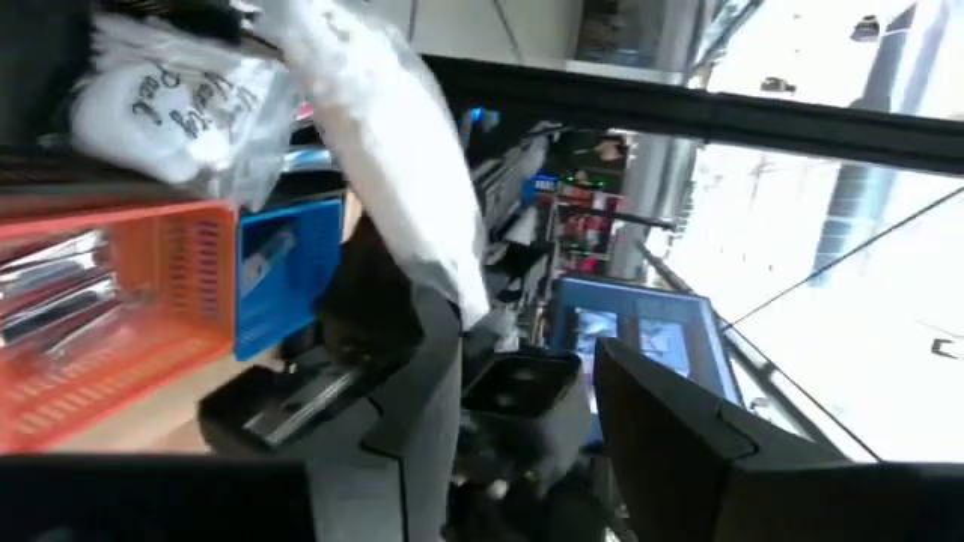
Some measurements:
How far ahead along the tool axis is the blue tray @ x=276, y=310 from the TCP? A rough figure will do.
Around 31 centimetres

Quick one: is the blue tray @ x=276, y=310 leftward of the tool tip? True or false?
True

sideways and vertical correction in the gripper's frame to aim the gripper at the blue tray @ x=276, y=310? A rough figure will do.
Left by 20 centimetres, down by 13 centimetres

